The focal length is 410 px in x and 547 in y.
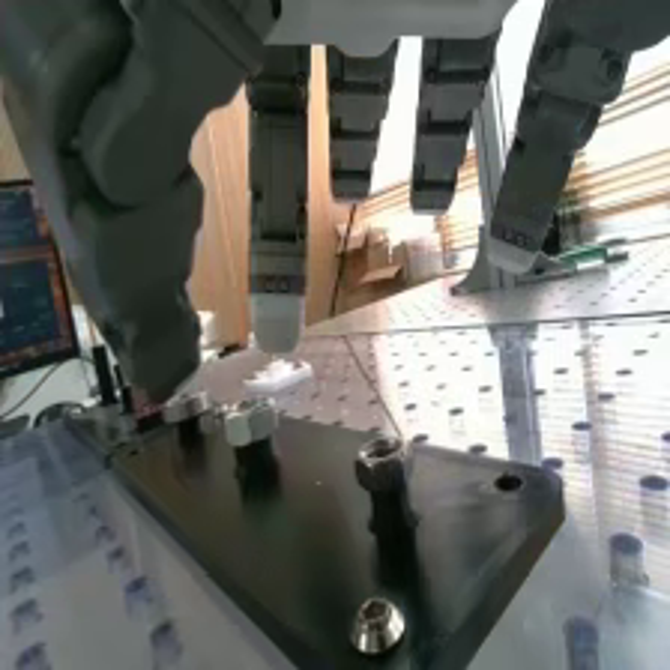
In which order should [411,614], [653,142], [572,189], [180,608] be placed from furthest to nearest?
[572,189], [653,142], [180,608], [411,614]

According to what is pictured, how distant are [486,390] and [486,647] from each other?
12.7 cm

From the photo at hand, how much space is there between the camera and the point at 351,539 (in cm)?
10.1

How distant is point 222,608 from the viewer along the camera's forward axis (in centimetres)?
10.1

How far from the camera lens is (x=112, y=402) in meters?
0.361

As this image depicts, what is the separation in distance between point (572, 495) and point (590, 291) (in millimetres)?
284

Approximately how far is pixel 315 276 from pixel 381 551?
11.166 feet

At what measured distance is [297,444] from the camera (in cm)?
16.6

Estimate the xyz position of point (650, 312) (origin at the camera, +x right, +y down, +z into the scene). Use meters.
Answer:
(0.186, -0.010, 0.243)

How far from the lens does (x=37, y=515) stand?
0.614 ft

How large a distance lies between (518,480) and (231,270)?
9.666 ft

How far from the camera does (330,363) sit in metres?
0.332

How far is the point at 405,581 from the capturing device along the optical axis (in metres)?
0.084

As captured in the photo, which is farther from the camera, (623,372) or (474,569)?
(623,372)

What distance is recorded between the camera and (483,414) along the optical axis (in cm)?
16.7

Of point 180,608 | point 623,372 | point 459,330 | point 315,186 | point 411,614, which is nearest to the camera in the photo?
point 411,614

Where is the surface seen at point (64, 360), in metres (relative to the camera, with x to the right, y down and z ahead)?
(-0.618, 0.045, 0.914)

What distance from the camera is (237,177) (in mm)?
3024

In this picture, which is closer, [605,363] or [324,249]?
[605,363]

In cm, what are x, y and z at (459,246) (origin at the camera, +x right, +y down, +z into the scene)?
(87.0, -47.5, 297.0)

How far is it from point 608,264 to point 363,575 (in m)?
0.475

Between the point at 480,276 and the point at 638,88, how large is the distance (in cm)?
205.6
